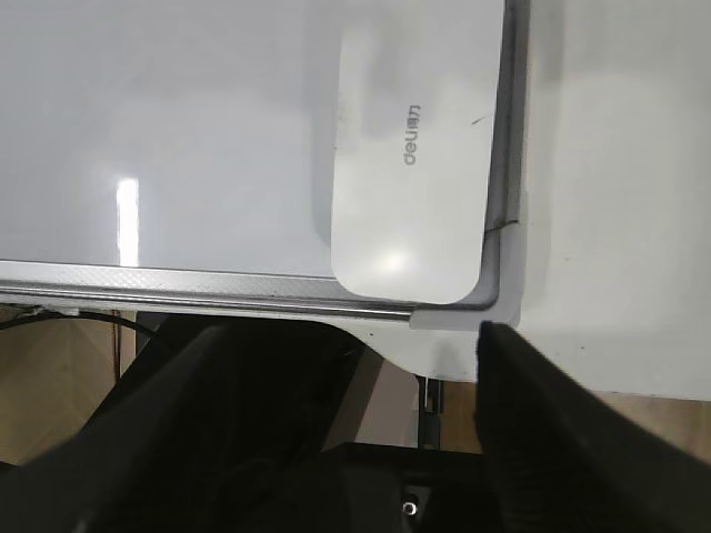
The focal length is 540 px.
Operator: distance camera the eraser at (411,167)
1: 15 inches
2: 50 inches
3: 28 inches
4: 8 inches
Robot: 4
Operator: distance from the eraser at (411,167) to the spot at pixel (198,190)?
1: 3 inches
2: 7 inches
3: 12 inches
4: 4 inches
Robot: 4
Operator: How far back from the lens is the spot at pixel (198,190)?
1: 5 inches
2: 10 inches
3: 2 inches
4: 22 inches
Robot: 2
